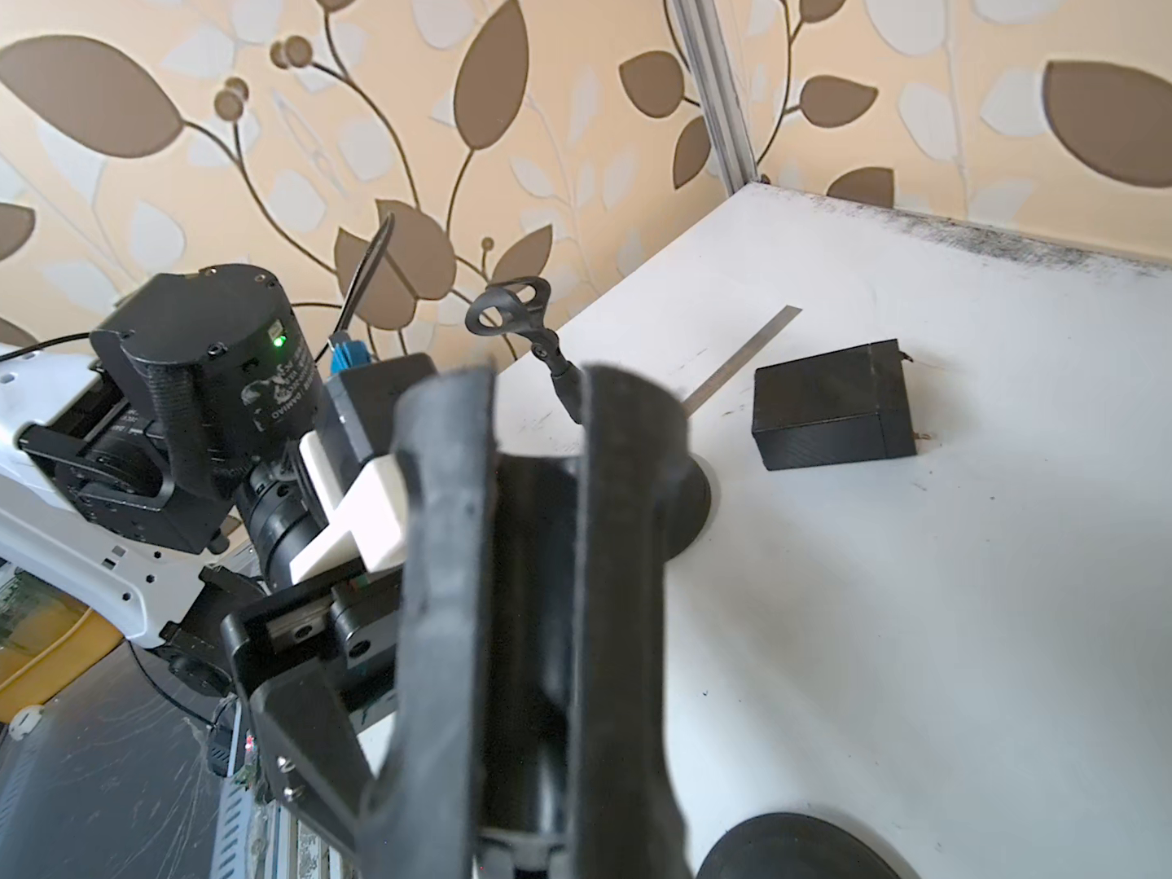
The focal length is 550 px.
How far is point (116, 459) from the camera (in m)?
0.26
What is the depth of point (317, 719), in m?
0.16
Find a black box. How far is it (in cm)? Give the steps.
Location: (828, 403)
Edges: (826, 353), (838, 463)
Size in the image = √((838 − 826)² + (463 − 353)²) = 111 px
Physical size ≈ 7.8 cm
Distance = focal length × physical size / size in the image = 550 × 7.8 / 111 = 38.6 cm
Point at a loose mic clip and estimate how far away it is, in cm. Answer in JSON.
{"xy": [506, 306], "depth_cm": 35.1}
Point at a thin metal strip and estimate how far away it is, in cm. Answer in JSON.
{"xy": [739, 357], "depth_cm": 53.3}
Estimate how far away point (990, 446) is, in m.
0.36
